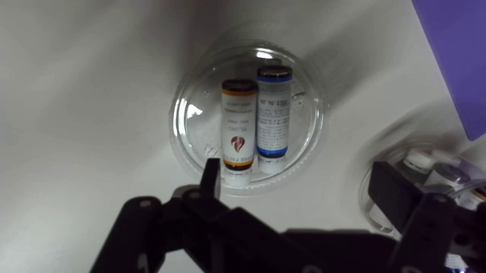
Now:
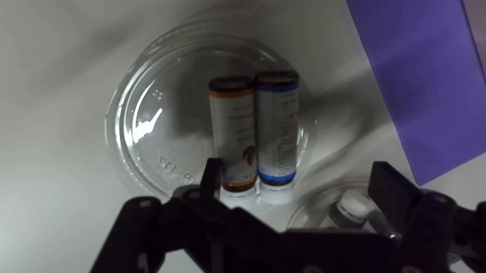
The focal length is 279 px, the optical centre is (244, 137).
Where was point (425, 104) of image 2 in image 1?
[475, 70]
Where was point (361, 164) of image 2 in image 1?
[422, 126]
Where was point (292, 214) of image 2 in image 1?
[365, 173]
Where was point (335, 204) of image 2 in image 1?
[402, 160]
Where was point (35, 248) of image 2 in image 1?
hidden
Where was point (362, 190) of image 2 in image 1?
[424, 148]
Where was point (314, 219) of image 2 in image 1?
hidden
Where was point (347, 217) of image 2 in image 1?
[415, 169]
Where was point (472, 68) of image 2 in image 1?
out of view
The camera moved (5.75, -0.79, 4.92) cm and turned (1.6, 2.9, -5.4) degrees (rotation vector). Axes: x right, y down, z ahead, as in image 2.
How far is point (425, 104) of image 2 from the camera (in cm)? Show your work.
Match in image 1: (475, 70)
Lens distortion: small
Corrected for the turn = (475, 70) rotated by (-1.6, -2.9, 5.4) degrees = (456, 101)
Shift in x = 456 − 425 = 31 px
Pixels from centre = 456 − 244 = 212 px
Depth = (focal length × move right − pixels from centre × move ahead) / shift = (279 × 5.75 − 212 × 4.92) / 31 = (1604.25 − 1043.04) / 31 = 561.21 / 31 = 18.1 cm
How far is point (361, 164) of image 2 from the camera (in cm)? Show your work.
Match in image 1: (422, 126)
Lens distortion: small
Corrected for the turn = (422, 126) rotated by (-1.6, -2.9, 5.4) degrees = (403, 150)
Shift in x = 403 − 361 = 42 px
Pixels from centre = 403 − 244 = 159 px
Depth = (focal length × move right − pixels from centre × move ahead) / shift = (279 × 5.75 − 159 × 4.92) / 42 = (1604.25 − 782.28) / 42 = 821.97 / 42 = 19.6 cm
